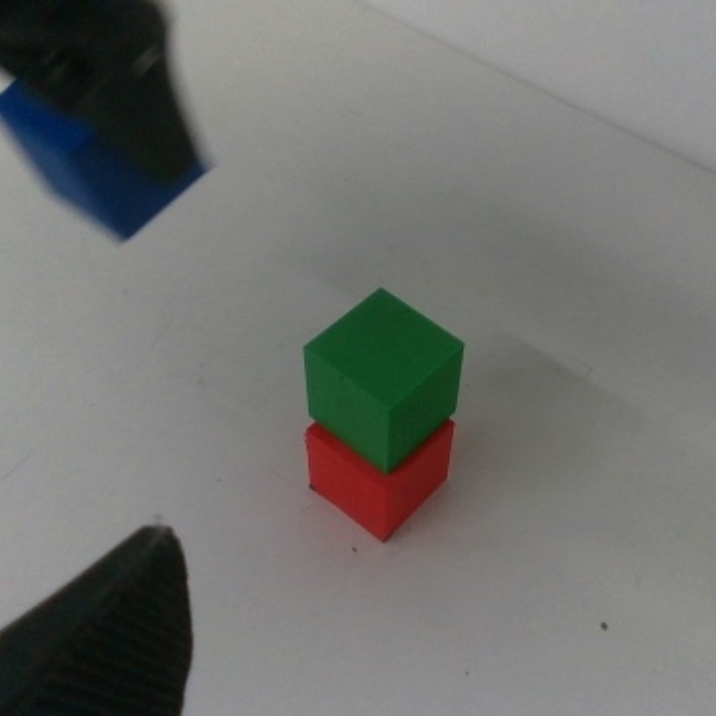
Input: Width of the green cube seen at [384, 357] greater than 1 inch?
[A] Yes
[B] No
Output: [A] Yes
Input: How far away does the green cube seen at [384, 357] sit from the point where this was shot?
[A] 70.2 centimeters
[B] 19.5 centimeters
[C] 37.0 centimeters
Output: [C] 37.0 centimeters
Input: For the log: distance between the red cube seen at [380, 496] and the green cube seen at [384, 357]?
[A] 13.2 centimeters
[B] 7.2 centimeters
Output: [B] 7.2 centimeters
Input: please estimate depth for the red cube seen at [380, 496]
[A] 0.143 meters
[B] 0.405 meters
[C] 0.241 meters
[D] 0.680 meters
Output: [B] 0.405 meters
